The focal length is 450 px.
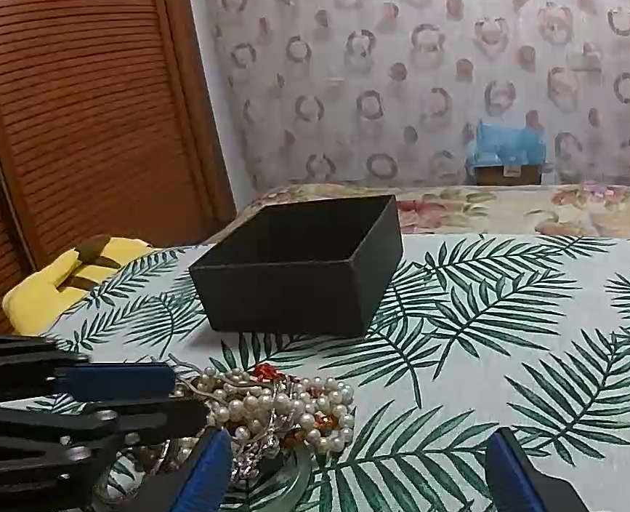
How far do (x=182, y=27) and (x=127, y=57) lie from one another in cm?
30.0

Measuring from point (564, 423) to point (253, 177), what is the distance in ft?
8.01

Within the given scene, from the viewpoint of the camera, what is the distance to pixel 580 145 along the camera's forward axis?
1.80m

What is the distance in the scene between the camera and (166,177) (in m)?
1.34

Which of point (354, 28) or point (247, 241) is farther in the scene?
point (354, 28)

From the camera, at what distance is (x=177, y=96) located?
1.39m

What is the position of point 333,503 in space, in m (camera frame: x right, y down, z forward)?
(0.006, 0.109, 0.177)

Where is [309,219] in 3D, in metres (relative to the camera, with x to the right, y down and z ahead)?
(-0.005, -0.033, 0.407)

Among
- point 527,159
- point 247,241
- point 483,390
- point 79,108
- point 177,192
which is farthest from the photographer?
point 527,159

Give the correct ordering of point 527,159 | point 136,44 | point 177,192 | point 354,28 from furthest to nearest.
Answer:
point 354,28
point 527,159
point 177,192
point 136,44

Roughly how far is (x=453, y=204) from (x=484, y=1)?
1172 mm

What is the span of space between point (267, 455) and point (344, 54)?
85.49 inches

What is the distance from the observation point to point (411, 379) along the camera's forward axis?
243 millimetres

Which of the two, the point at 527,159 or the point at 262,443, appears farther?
the point at 527,159

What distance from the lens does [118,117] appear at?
1151 mm

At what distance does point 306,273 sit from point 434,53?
6.524ft

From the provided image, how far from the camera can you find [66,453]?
0.11 metres

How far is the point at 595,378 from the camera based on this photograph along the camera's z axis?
0.20m

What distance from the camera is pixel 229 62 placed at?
2.26m

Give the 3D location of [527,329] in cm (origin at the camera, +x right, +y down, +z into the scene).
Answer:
(13.4, 4.4, 25.8)

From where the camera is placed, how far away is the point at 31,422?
119 mm

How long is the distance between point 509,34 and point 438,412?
2075 millimetres

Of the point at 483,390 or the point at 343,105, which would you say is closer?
the point at 483,390
